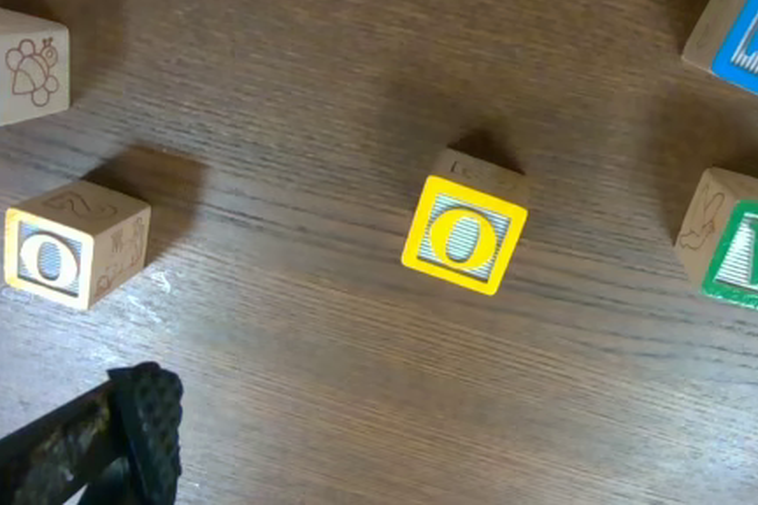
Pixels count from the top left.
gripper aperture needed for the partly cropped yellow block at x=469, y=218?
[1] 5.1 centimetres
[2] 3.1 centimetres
2
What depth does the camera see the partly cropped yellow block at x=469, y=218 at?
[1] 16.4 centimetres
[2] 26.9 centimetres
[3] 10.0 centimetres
1
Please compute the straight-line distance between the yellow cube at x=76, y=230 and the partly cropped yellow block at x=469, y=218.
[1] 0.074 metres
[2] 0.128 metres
2
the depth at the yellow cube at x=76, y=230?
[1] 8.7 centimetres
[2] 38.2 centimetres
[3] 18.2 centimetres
3
